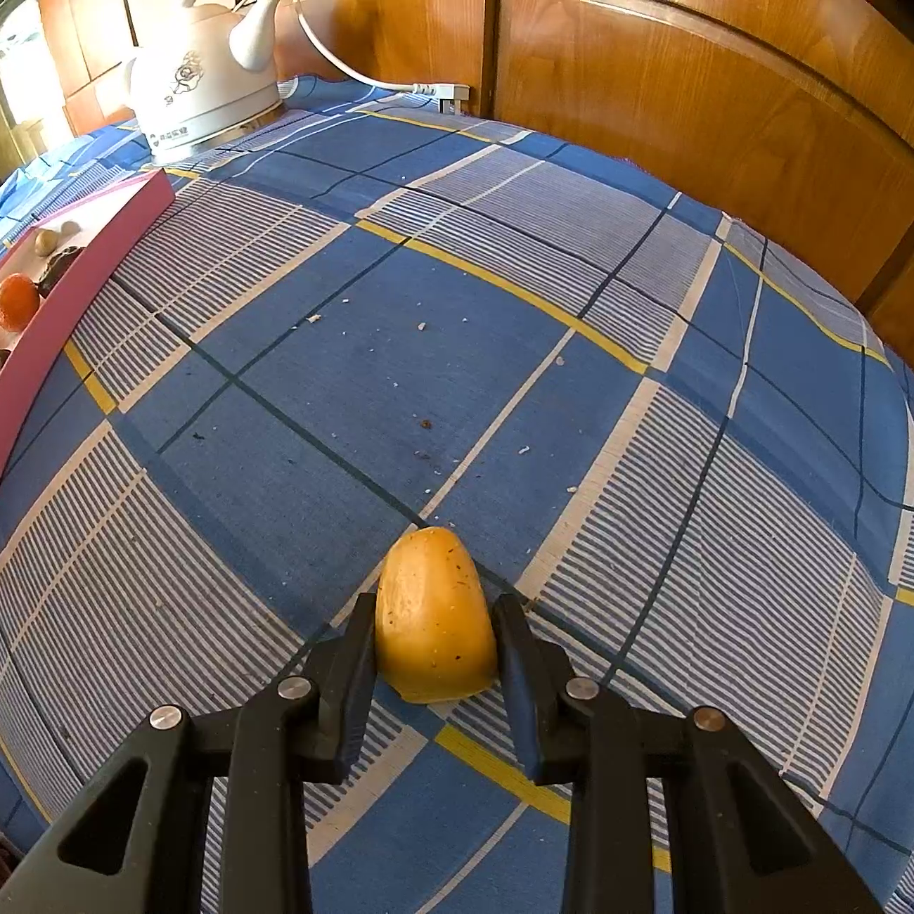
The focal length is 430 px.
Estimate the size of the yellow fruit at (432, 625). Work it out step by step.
Actual size ≈ 4.5 cm
Opposite edges: (419, 530), (443, 700)
Apparent size = √((443 - 419)² + (700 - 530)²) = 172 px
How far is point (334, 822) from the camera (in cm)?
9.6
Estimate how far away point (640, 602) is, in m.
0.13
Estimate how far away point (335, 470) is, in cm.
14.3
